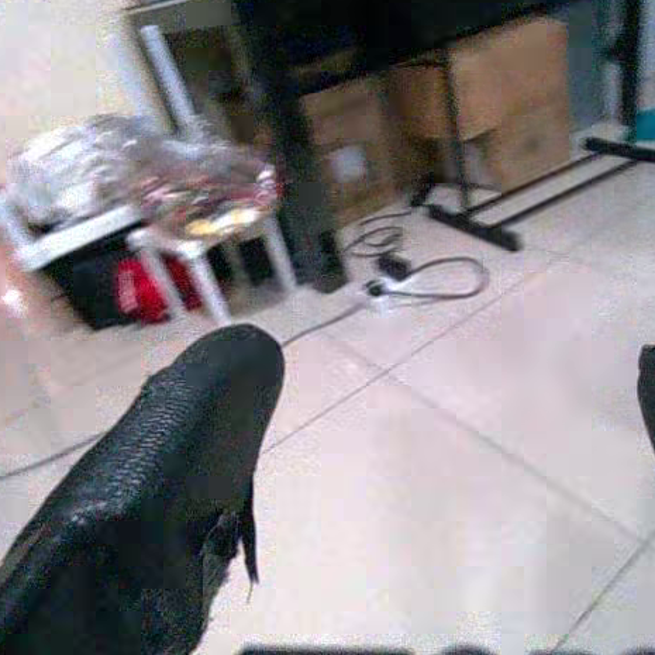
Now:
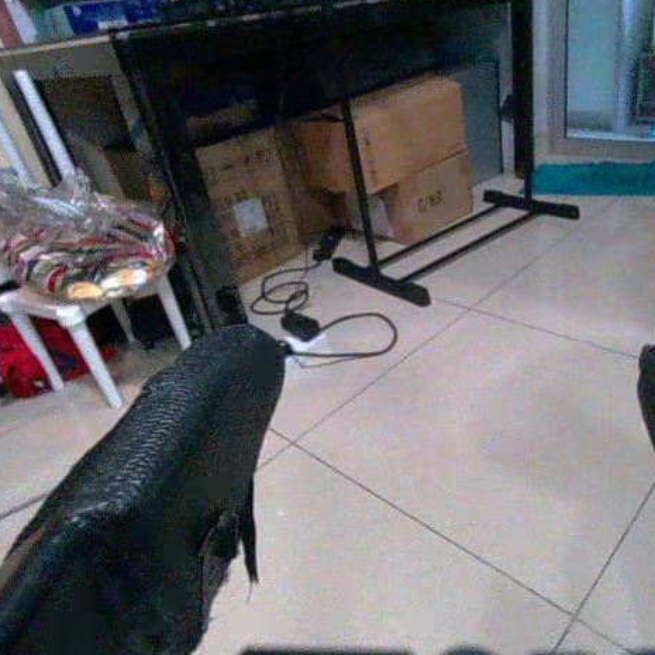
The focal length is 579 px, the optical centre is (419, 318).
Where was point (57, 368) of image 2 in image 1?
[180, 298]
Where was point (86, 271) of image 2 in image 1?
[204, 209]
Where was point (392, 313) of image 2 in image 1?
[483, 258]
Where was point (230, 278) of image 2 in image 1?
[330, 221]
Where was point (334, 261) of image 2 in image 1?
[429, 207]
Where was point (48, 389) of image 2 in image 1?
[173, 316]
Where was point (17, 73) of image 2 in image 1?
[148, 29]
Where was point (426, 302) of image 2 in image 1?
[517, 248]
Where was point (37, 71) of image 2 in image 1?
[165, 25]
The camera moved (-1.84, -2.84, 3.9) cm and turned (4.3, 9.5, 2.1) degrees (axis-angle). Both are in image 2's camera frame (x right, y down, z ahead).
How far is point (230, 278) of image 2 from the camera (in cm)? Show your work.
In image 1: (330, 221)
Lens distortion: small
Corrected for the turn = (330, 221) rotated by (-4.3, -9.5, -2.1) degrees = (227, 267)
Disparity in y = 267 − 278 = -11 px
Pixels from centre = 267 − 318 = -51 px
Depth = (focal length × move down − pixels from centre × move ahead) ÷ disparity = (579 × (-2.84) − (-51) × 3.9) ÷ (-11) = (-1644.36 − (-198.9)) ÷ (-11) = -1445.46 ÷ (-11) = 131.4 cm
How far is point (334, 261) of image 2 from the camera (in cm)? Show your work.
In image 1: (429, 207)
Lens distortion: small
Corrected for the turn = (429, 207) rotated by (-4.3, -9.5, -2.1) degrees = (329, 252)
Disparity in y = 252 − 261 = -9 px, too small to triangulate
Depth by eye ≈ 162.8 cm
